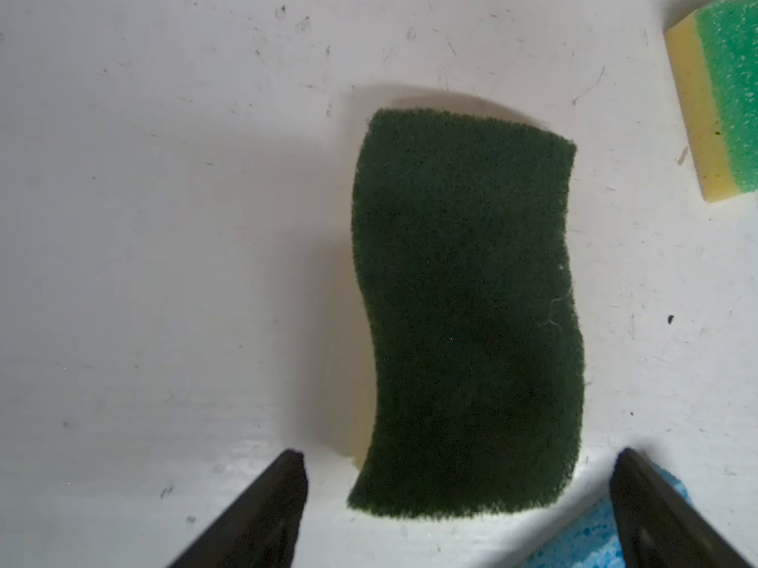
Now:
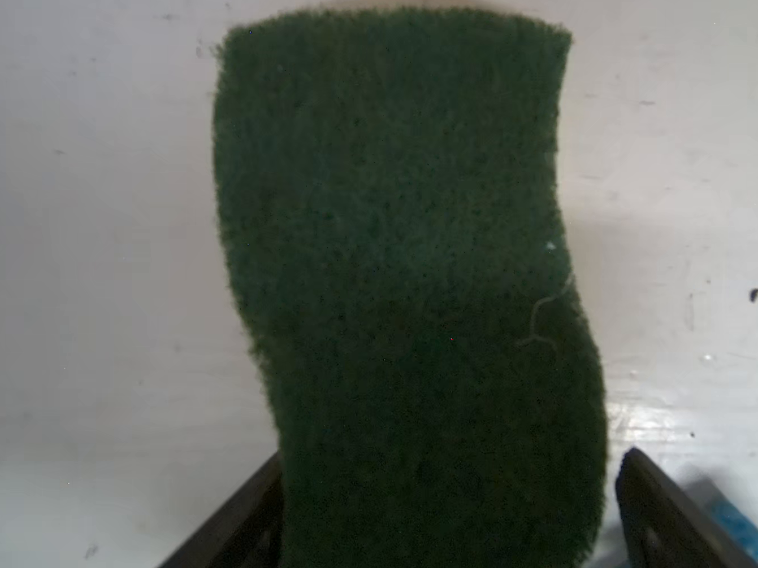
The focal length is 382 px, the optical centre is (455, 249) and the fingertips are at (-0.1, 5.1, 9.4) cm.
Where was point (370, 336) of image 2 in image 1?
[451, 310]
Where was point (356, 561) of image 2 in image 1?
[422, 470]
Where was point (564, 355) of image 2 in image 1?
[564, 337]
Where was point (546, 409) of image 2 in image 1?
[552, 371]
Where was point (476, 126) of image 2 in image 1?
[525, 191]
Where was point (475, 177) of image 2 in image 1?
[523, 220]
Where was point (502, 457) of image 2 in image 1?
[524, 400]
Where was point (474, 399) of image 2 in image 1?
[510, 359]
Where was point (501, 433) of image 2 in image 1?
[524, 384]
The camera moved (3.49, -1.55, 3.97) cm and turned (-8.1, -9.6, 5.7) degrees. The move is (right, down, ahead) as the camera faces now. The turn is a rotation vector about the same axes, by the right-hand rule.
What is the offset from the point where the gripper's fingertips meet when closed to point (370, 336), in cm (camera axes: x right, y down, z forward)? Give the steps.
Match in image 1: (451, 310)
Lens distortion: small
Without the rotation = (451, 310) rotated by (8.1, 9.6, -5.7) degrees = (519, 253)
Shift in x = 519 - 370 = 149 px
Pixels from centre = 519 - 455 = 64 px
Depth = (focal length * move right - pixels from centre * move ahead) / shift = (382 * 3.49 - 64 * 3.97) / 149 = (1333.18 - 254.08) / 149 = 1079.1 / 149 = 7.2 cm
Right of the camera ~ -1.6 cm
Down from the camera ~ 1.5 cm
From the fingertips = (right, down, depth) - fingertips = (-1.6, 1.5, 7.2) - (-0.1, 5.1, 9.4) = (-1.5, -3.6, -2.2) cm
Between the fingers? no
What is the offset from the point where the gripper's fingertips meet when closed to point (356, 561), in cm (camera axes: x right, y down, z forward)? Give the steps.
Match in image 1: (422, 470)
Lens distortion: small
Without the rotation = (422, 470) rotated by (8.1, 9.6, -5.7) degrees = (504, 403)
Shift in y = 403 - 561 = -158 px
Pixels from centre = 403 - 249 = 154 px
Depth = (focal length * move down - pixels from centre * move ahead) / shift = (382 * (-1.55) - 154 * 3.97) / (-158) = (-592.1 - 611.38) / (-158) = -1203.48 / (-158) = 7.6 cm
Right of the camera ~ -2.0 cm
Down from the camera ~ 5.8 cm
From the fingertips = (right, down, depth) - fingertips = (-2.0, 5.8, 7.6) - (-0.1, 5.1, 9.4) = (-1.9, 0.7, -1.8) cm
Between the fingers? yes
